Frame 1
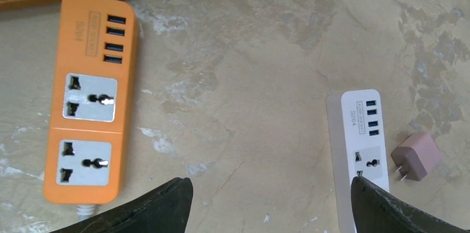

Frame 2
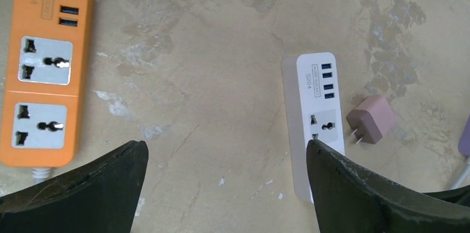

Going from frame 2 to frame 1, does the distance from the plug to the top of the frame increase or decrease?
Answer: increase
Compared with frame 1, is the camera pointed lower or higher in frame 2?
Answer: lower
